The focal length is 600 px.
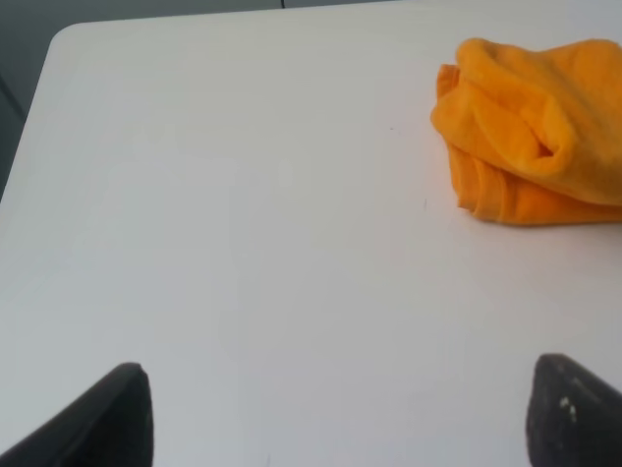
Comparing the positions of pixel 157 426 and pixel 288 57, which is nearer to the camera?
pixel 157 426

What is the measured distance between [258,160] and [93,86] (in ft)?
0.667

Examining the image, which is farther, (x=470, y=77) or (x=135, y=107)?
(x=135, y=107)

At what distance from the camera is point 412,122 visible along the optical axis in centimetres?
56.1

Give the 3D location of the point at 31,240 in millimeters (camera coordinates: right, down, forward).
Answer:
(-237, 6, 514)

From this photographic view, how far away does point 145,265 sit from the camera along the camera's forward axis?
0.493m

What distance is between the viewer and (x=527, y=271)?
1.539ft

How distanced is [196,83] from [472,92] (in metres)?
0.281

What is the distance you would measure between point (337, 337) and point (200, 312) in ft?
0.357

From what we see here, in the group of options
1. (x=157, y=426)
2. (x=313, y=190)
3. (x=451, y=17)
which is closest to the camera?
(x=157, y=426)

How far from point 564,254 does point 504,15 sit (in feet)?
0.953

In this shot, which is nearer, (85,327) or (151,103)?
(85,327)

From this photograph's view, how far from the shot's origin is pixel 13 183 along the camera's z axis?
0.550 meters

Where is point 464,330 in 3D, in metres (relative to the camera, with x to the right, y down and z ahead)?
(0.114, 0.072, 0.446)

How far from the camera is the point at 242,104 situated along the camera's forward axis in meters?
0.587

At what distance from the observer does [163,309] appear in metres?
0.471

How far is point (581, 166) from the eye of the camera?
39.7 centimetres

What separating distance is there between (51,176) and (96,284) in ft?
0.428

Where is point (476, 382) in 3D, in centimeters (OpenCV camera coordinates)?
(11.6, 10.5, 42.5)

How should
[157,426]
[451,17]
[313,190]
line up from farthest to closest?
[451,17], [313,190], [157,426]

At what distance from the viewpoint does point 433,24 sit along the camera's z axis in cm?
63.2

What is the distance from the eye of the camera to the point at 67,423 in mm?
87

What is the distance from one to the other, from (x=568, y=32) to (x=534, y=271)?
0.287 m
